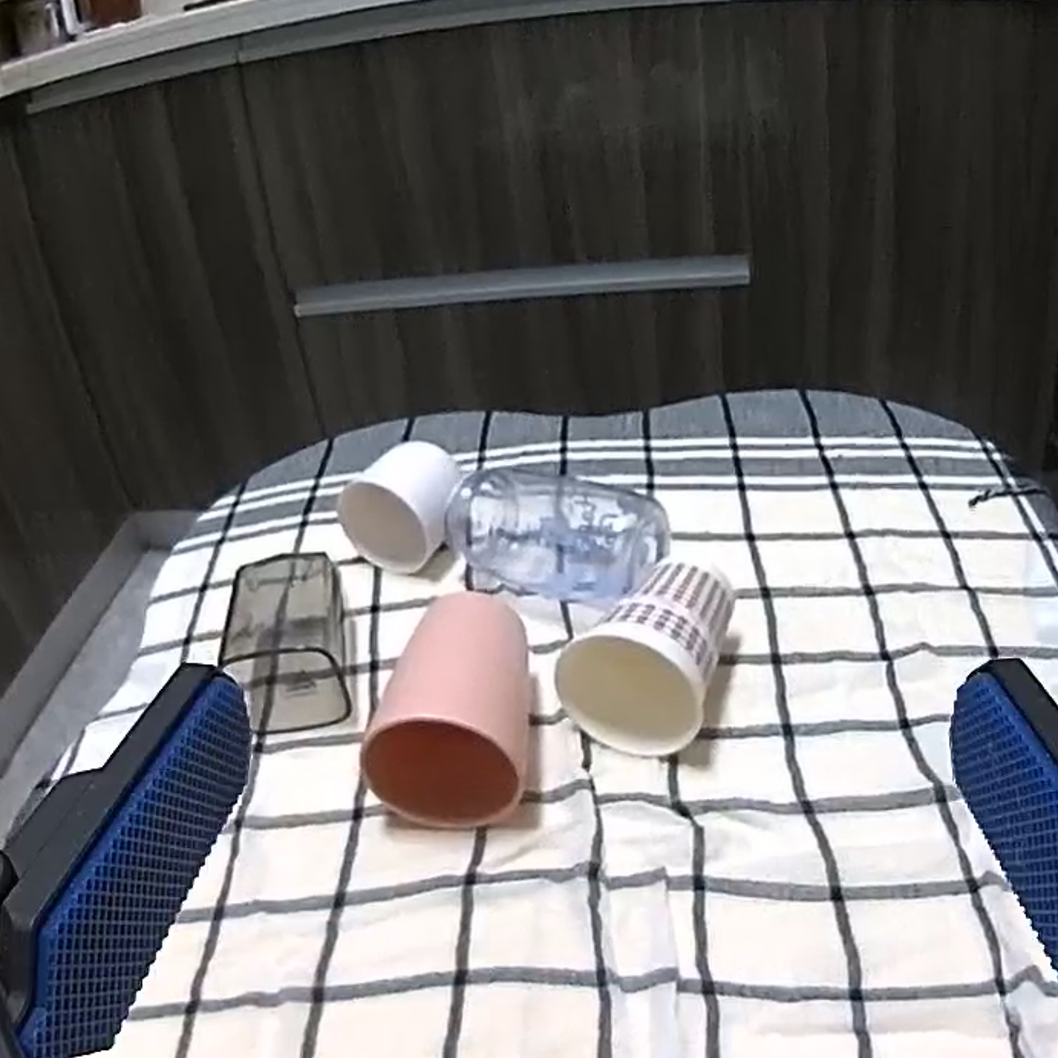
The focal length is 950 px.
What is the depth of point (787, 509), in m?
0.60
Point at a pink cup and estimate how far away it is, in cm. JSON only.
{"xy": [444, 746], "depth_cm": 41.1}
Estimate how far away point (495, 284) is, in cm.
116.2
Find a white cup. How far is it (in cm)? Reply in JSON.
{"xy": [631, 683], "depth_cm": 42.9}
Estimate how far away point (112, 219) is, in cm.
114.8
